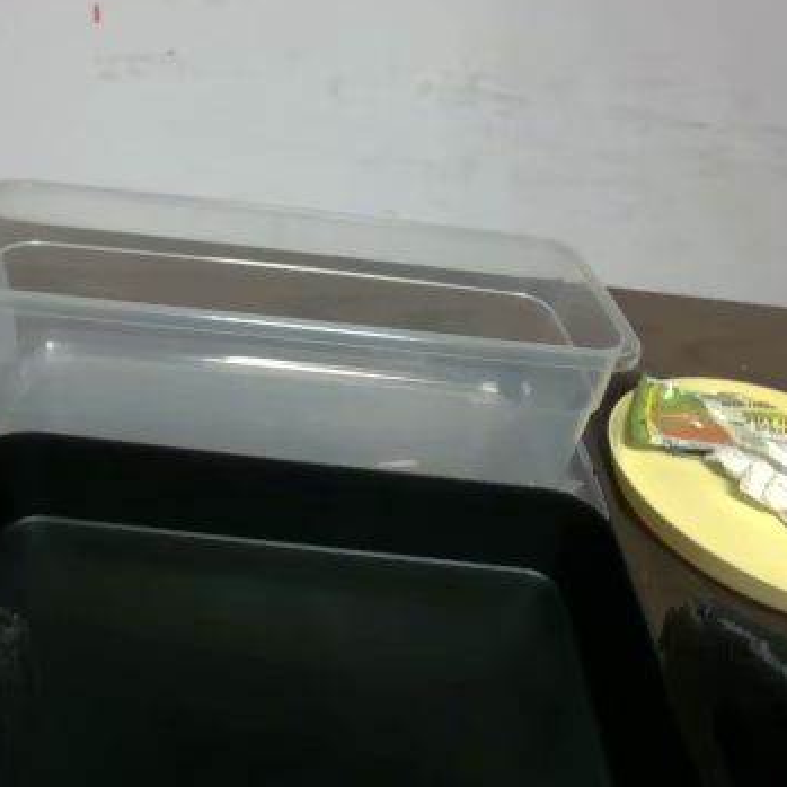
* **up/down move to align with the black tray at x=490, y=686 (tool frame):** Down: 15 centimetres
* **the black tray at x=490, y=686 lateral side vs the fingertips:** Right
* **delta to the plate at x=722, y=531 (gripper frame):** Right: 19 centimetres / down: 16 centimetres / forward: 22 centimetres
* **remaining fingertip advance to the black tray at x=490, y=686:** 13 centimetres
